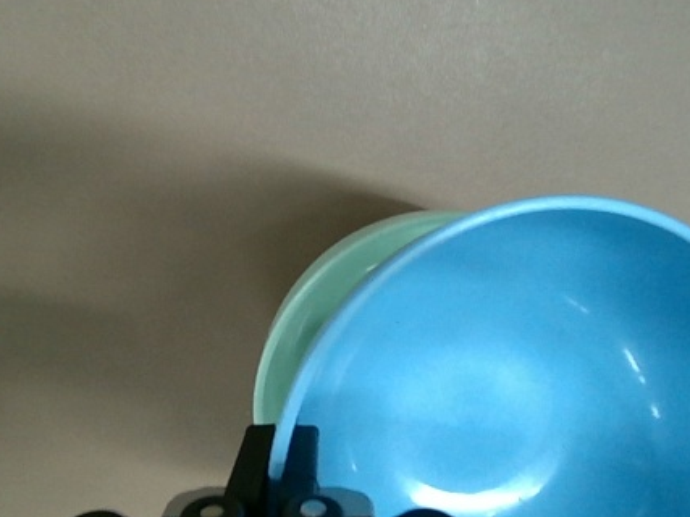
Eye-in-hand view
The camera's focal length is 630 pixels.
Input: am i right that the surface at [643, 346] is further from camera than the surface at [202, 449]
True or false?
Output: False.
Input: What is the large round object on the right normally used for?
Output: It is normally used for holding, mixing or serving food.
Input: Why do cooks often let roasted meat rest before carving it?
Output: Resting helps the meat keep its juices when it is cut.
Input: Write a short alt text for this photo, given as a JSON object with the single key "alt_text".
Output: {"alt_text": "A glossy blue bowl in front of a pale green one on a beige surface, with black gripper fingers at the bottom edge."}
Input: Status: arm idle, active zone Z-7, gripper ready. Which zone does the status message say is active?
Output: Zone Z-7
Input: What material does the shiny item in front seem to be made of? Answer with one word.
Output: Plastic
